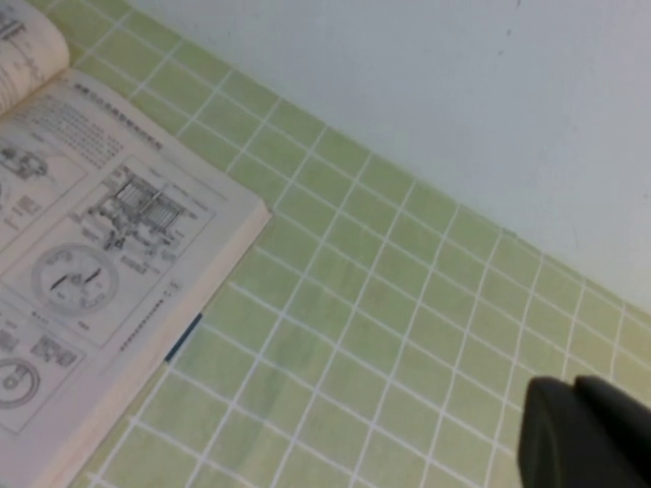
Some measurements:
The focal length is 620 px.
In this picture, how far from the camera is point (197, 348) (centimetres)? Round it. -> 42 cm.
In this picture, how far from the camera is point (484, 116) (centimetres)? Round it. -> 51 cm.
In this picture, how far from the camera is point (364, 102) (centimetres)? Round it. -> 54 cm.
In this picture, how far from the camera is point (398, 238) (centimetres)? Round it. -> 54 cm.
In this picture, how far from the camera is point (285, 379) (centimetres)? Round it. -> 43 cm.
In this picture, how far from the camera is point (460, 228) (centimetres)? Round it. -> 58 cm.
